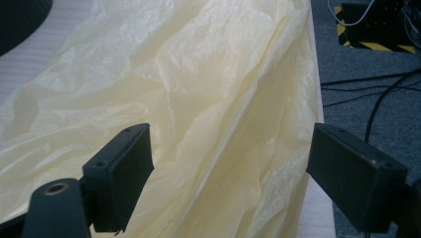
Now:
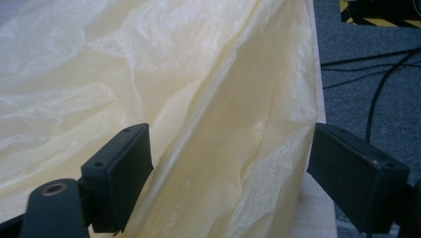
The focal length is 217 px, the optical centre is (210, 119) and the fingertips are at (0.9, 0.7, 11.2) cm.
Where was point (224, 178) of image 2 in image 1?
[246, 182]
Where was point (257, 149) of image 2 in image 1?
[271, 160]
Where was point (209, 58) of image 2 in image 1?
[228, 83]
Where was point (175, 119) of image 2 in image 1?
[201, 134]
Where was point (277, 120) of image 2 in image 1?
[286, 138]
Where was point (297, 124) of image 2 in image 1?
[303, 142]
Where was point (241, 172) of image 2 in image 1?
[260, 178]
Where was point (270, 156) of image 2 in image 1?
[282, 166]
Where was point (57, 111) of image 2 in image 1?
[104, 125]
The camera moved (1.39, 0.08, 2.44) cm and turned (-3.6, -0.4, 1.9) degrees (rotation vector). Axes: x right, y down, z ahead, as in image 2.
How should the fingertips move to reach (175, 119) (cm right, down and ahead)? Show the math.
Match in image 1: (201, 134)
Lens distortion: small
Corrected for the turn = (201, 134) rotated by (3.6, 0.4, -1.9) degrees = (203, 121)
Parallax in x = 203 - 175 = 28 px
Pixels from centre = 203 - 210 = -7 px
Depth = (focal length * move right - pixels from centre * move ahead) / parallax = (217 * 1.39 - (-7) * 2.44) / 28 = (301.63 - (-17.08)) / 28 = 318.71 / 28 = 11.4 cm
Right of the camera = (x - centre x) * depth / focal length = (175 - 210) * 11.4 / 217 = -1.8 cm
Down from the camera = (y - centre y) * depth / focal length = (119 - 119) * 11.4 / 217 = 0.0 cm
Offset = (right, down, depth) - fingertips = (-1.8, 0.0, 11.4) - (0.9, 0.7, 11.2) = (-2.7, -0.7, 0.2) cm
Between the fingers? maybe
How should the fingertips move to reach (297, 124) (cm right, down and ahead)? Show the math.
Match in image 1: (303, 142)
Lens distortion: small
Corrected for the turn = (303, 142) rotated by (3.6, 0.4, -1.9) degrees = (305, 125)
Parallax in x = 305 - 297 = 8 px, too small to triangulate
Depth by eye: about 10.8 cm
Right of the camera = (x - centre x) * depth / focal length = (297 - 210) * 10.8 / 217 = 4.3 cm
Down from the camera = (y - centre y) * depth / focal length = (124 - 119) * 10.8 / 217 = 0.2 cm
Offset = (right, down, depth) - fingertips = (4.3, 0.2, 10.8) - (0.9, 0.7, 11.2) = (3.4, -0.5, -0.4) cm
Between the fingers? maybe
